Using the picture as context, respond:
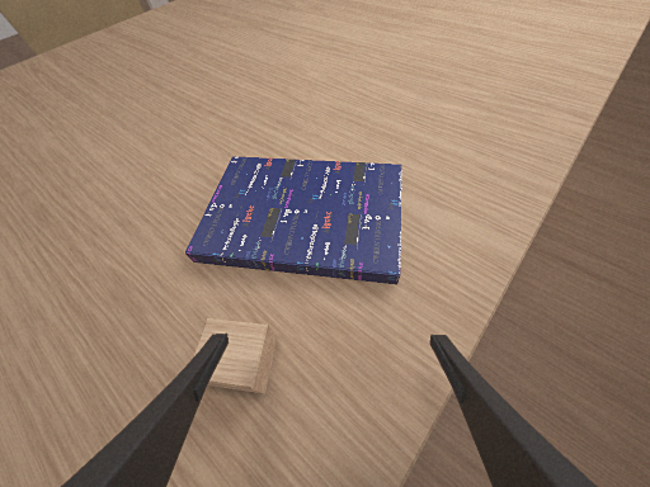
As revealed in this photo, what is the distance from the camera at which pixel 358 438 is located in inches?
6.72

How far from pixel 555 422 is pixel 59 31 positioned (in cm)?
234.3

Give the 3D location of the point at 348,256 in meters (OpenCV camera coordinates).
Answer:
(0.019, 0.011, 0.222)

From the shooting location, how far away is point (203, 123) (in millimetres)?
368

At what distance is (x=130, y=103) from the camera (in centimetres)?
41.1

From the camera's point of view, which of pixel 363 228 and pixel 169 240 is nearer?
pixel 363 228

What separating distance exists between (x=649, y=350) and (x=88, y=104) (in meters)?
1.539

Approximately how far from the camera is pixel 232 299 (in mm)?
227

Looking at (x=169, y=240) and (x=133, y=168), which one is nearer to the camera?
(x=169, y=240)

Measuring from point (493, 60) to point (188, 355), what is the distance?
0.531 metres

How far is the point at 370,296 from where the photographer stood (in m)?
0.220

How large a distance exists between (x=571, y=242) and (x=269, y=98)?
127.0 cm

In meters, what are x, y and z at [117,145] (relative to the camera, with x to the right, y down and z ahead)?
(-0.268, -0.127, 0.356)

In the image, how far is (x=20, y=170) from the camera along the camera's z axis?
13.45 inches

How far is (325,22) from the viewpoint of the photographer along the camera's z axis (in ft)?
1.710

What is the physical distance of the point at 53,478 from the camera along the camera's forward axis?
0.560ft

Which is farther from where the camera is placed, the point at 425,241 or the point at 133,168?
the point at 133,168
